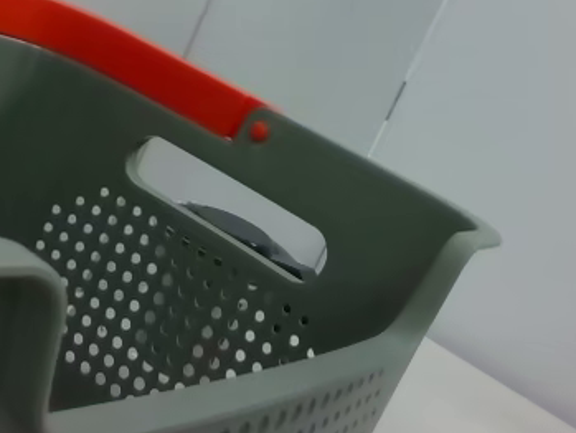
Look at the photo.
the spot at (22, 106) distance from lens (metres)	0.48
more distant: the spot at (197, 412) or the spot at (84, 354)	spot at (84, 354)
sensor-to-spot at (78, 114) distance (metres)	0.48
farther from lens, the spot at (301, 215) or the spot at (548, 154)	spot at (548, 154)
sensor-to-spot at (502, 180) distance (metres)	0.95
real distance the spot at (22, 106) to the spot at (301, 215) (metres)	0.15
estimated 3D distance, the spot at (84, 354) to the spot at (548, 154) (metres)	0.56
